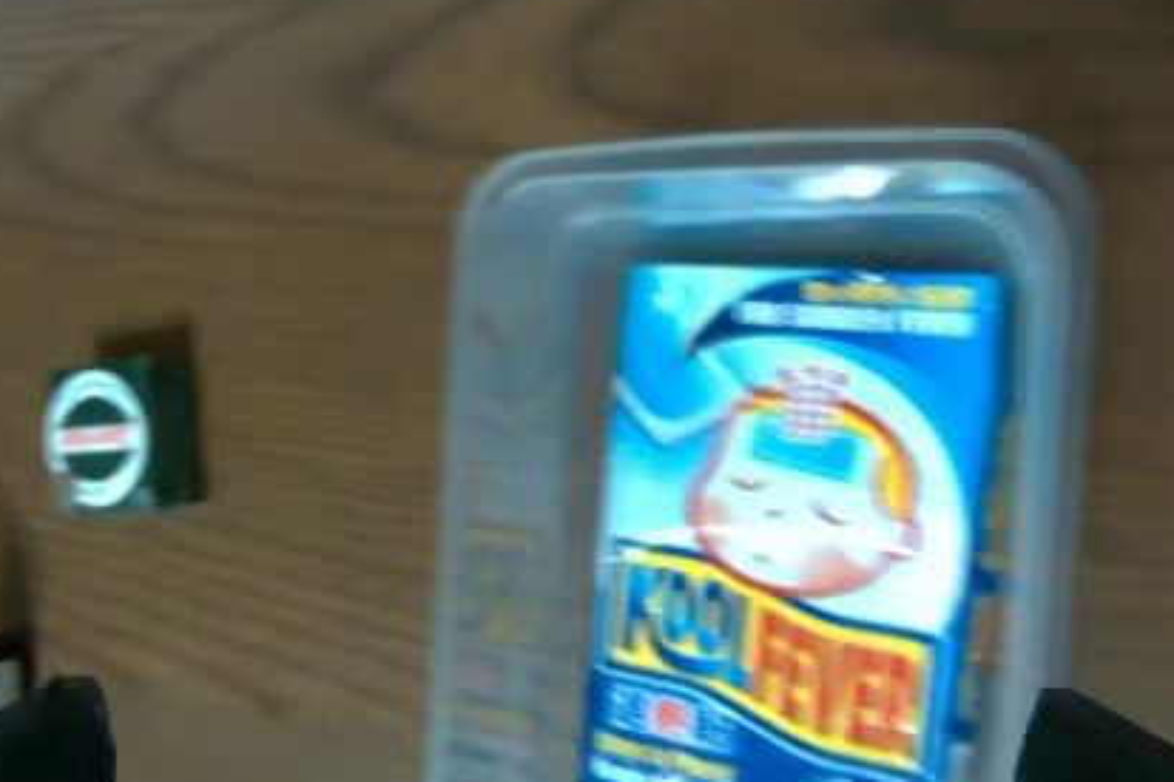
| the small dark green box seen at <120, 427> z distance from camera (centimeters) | 36.4 |
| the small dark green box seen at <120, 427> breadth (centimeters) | 6.6 |
